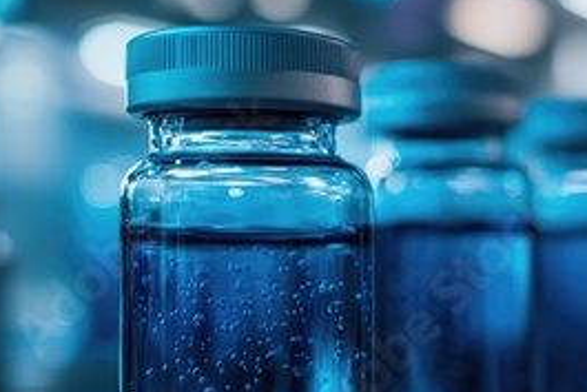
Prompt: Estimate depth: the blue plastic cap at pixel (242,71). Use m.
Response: Roughly 0.168 metres.

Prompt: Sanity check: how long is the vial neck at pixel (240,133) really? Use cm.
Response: 2.1 centimetres or so.

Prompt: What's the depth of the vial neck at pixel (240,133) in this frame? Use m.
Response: About 0.182 metres from the camera.

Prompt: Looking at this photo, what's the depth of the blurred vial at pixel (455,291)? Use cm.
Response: It's roughly 21.6 centimetres from the lens.

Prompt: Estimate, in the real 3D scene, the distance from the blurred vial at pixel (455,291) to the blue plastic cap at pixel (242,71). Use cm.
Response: roughly 5.8 centimetres

